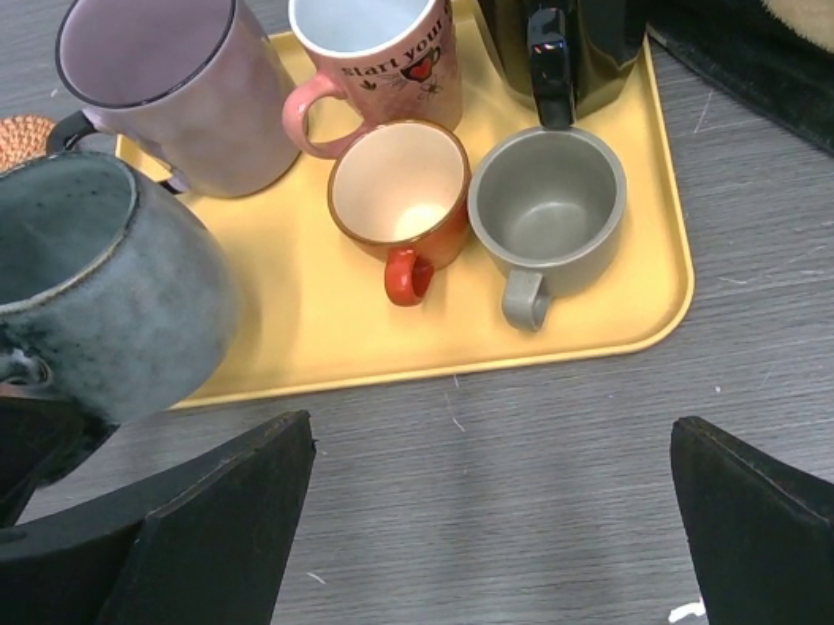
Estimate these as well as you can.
**Is the gripper located right or left of the pink cup at (374, 29) in the camera view?**
Right.

**in the photo, which way should the gripper shift sideways to get in line with the tiny grey cup at (546, 196)?**
Right.

**If the robot picked up the tiny grey cup at (546, 196), which way would it have to carry it in the image to reach the pink cup at (374, 29), down or up?**
Up.

**Advancing 39 centimetres: do the gripper fingertips stop short of the pink cup at (374, 29)?**
Nope.

